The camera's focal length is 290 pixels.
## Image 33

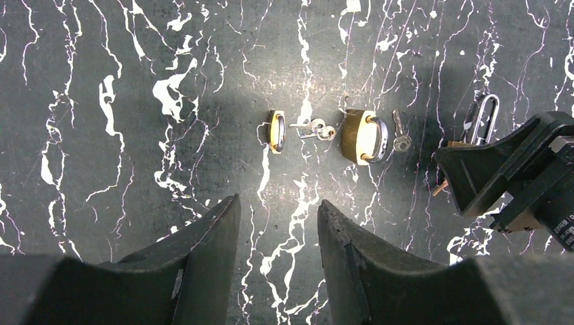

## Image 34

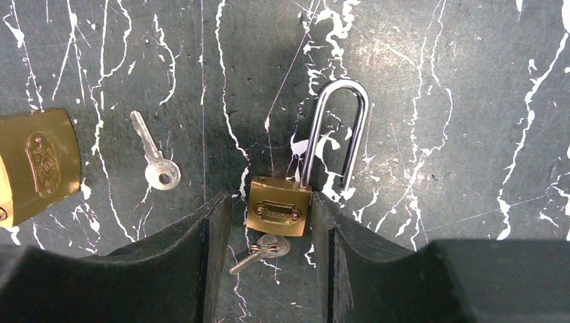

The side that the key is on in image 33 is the right.
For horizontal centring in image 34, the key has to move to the right.
